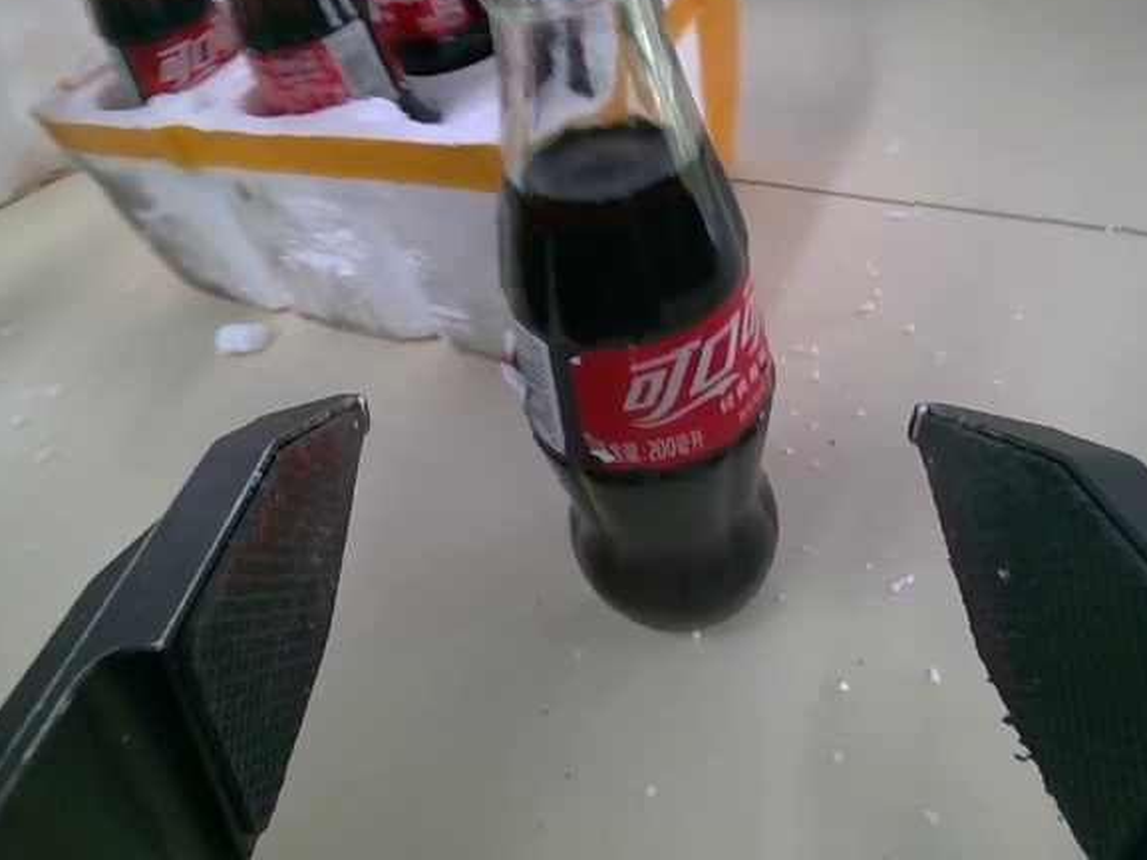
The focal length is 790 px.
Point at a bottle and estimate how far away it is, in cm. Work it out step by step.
Position in the image: (645, 372)
Opposite edges: (502, 275), (745, 251)
Apparent size = √((745 − 502)² + (275 − 251)²) = 244 px
Real size ≈ 4.6 cm
Depth = focal length × real size ÷ apparent size = 790 × 4.6 ÷ 244 = 14.9 cm
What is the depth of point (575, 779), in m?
0.197
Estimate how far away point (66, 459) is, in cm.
33.0
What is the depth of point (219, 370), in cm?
34.7
